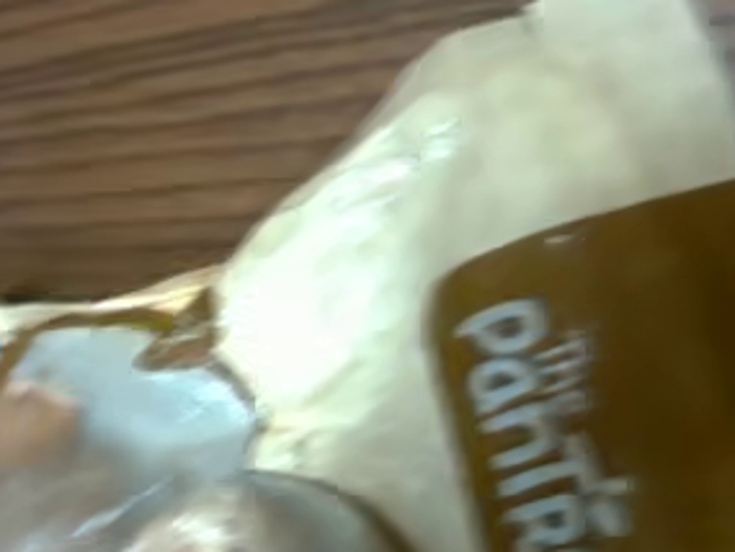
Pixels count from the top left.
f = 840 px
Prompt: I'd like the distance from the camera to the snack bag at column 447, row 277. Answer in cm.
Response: 14.0 cm

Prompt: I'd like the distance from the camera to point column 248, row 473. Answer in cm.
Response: 15.9 cm

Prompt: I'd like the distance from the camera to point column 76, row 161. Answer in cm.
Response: 20.7 cm

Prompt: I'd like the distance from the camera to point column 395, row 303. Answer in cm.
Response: 14.6 cm

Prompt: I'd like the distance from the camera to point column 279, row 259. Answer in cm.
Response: 15.6 cm

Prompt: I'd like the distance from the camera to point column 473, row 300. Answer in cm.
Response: 13.7 cm

